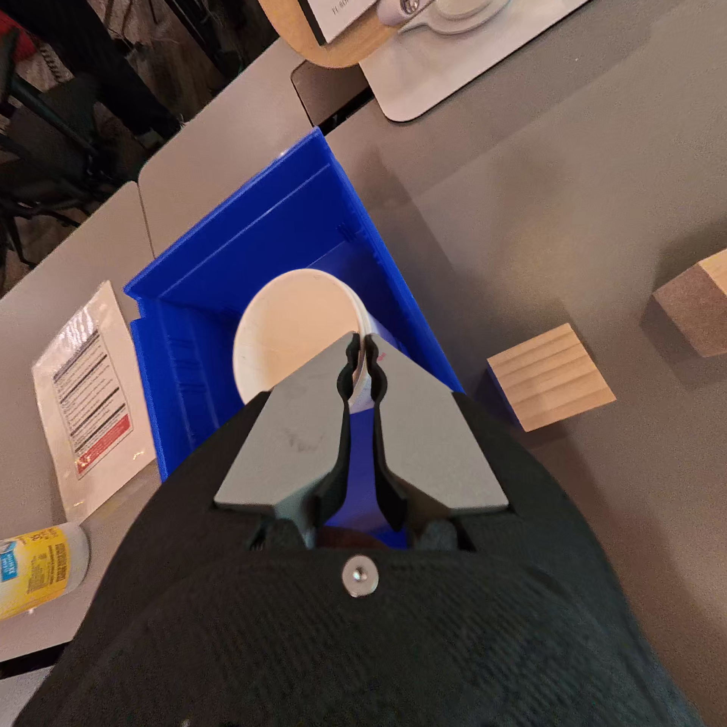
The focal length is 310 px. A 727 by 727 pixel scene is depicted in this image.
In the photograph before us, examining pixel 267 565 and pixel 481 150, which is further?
pixel 481 150

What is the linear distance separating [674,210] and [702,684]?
0.974ft

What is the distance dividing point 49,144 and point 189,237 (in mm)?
1609

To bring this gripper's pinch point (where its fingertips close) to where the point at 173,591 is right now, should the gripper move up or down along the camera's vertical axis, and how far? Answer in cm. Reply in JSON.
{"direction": "down", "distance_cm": 5.0}

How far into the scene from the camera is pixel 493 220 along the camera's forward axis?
10.17 inches

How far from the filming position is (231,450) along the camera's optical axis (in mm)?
76

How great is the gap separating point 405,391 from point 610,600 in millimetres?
61

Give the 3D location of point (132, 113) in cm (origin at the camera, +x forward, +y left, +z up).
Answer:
(140.9, 106.6, 115.6)

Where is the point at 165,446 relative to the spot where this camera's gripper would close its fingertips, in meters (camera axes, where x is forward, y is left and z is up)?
(0.076, 0.148, -0.077)

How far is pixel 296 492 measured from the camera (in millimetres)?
66

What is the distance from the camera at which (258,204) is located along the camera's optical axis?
241 mm

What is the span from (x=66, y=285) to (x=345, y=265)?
1.637ft

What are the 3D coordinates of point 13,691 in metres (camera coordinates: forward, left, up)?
(0.411, 0.471, -0.443)

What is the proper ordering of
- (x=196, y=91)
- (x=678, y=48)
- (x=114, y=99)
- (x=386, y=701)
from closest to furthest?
(x=386, y=701) < (x=678, y=48) < (x=114, y=99) < (x=196, y=91)

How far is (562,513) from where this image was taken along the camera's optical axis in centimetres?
6.3

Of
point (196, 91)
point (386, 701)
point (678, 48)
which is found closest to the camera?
point (386, 701)

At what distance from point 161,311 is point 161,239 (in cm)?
20.4

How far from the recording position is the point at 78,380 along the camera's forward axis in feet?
1.463

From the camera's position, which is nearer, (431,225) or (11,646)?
(431,225)

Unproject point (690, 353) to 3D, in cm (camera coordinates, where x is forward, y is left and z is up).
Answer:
(20.0, -21.5, 0.7)

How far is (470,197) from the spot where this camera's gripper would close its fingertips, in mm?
199

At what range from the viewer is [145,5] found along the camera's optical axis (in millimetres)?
2013

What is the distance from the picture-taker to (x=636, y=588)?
194mm

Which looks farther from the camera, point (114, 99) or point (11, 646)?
point (114, 99)

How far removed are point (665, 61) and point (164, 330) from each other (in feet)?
1.481

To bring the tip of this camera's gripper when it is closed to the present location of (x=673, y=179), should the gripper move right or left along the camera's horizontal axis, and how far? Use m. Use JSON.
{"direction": "right", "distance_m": 0.220}

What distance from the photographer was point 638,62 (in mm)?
234
